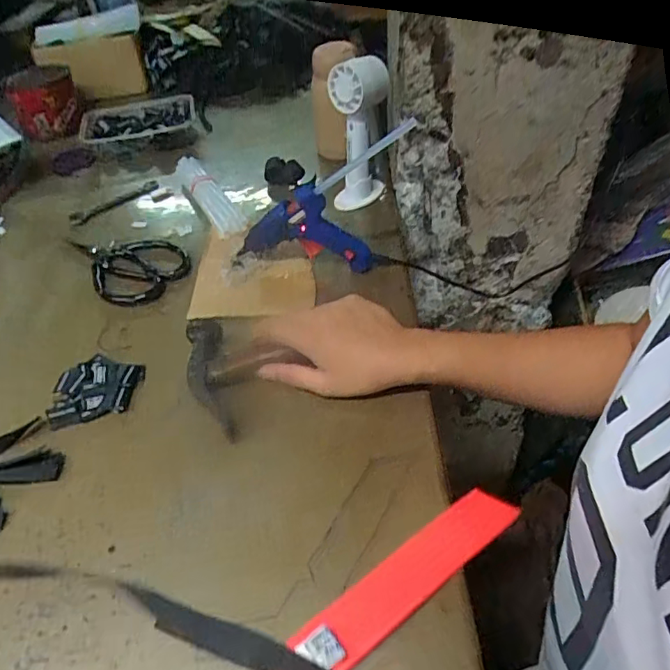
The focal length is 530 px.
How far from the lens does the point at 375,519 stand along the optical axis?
381 millimetres

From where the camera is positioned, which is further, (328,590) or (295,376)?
(295,376)

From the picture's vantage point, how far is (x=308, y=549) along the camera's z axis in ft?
1.209

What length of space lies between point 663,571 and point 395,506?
0.183 metres

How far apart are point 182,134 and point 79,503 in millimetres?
621

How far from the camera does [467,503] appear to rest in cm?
38.3

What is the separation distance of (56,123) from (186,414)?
70.6cm

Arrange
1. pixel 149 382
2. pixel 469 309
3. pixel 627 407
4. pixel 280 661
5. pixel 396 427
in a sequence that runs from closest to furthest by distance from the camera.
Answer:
pixel 627 407
pixel 280 661
pixel 396 427
pixel 149 382
pixel 469 309

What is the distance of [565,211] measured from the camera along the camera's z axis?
60.6 cm

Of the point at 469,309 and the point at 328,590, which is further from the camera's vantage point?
the point at 469,309

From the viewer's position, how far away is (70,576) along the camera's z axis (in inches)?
14.40

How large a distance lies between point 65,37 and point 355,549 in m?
1.056

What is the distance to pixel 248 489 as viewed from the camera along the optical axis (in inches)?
15.95

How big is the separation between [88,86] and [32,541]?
1.071m

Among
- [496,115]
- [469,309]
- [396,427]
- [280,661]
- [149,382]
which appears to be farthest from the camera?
[469,309]

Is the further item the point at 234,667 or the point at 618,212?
the point at 618,212

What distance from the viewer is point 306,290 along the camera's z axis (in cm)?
56.1

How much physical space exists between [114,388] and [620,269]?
741 mm

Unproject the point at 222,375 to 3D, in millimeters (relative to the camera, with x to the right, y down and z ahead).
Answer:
(-97, 35, 463)

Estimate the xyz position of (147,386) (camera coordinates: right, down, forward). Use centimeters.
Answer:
(-16.7, 4.6, 47.5)

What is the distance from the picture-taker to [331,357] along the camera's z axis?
453mm

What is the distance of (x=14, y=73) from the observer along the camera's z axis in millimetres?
781

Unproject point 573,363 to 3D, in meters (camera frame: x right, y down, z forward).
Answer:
(0.194, 0.023, 0.436)
